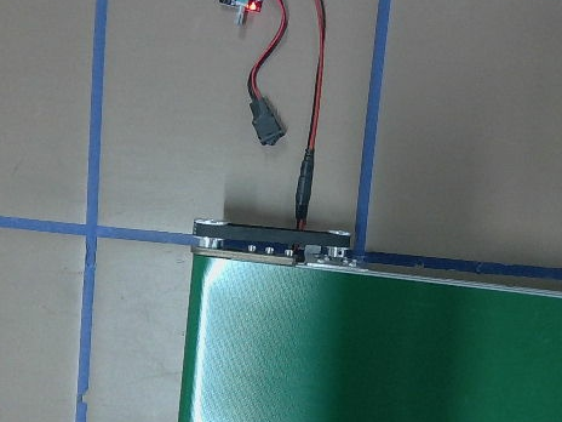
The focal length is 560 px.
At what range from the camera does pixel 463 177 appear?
0.480 meters

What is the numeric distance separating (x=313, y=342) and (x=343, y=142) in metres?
0.174

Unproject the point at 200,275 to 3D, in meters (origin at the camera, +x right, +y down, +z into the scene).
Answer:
(-0.061, 0.050, 0.428)

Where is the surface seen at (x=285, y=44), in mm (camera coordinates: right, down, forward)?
(4, -141, 486)

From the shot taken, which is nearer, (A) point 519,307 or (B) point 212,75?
(A) point 519,307

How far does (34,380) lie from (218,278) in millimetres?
228

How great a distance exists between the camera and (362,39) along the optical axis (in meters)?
0.481

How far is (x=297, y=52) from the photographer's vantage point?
0.485 metres

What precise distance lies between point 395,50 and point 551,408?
31.1 cm

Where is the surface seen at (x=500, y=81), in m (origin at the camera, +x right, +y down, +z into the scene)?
(0.185, -0.108, 0.474)

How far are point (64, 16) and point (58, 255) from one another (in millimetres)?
208

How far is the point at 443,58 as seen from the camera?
477mm

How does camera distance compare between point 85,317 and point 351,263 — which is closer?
point 351,263

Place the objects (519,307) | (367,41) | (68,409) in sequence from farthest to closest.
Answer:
1. (68,409)
2. (367,41)
3. (519,307)

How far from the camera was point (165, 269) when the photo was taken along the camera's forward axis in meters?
0.503

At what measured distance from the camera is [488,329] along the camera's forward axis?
414mm

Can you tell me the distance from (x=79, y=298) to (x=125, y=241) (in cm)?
6.8

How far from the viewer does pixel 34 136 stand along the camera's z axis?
0.506m

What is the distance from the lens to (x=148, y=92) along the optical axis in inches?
19.56

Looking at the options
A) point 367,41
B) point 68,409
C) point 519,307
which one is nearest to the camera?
point 519,307

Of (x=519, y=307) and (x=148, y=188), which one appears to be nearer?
(x=519, y=307)

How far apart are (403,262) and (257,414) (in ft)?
0.585

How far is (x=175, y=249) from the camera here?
1.645 ft
